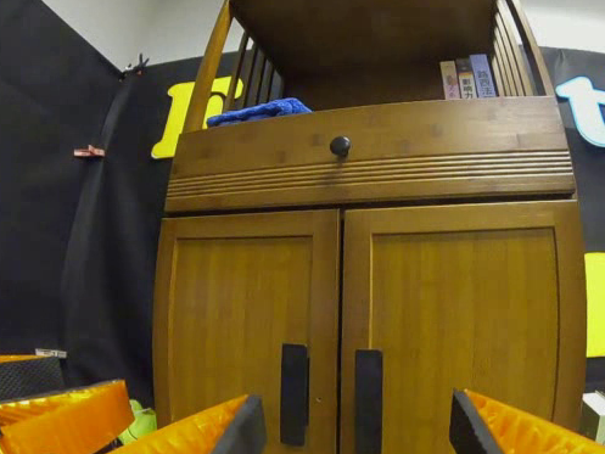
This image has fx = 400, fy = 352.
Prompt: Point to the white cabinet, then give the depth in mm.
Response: There isn't a white cabinet in this view.

Prompt: Say the depth of point (300, 262). Give it in mm.
Response: Depth: 477 millimeters.

Prompt: Give a pixel on the shoe cabinet, and its distance along the optical axis in mm.
Response: (370, 261), 442 millimeters

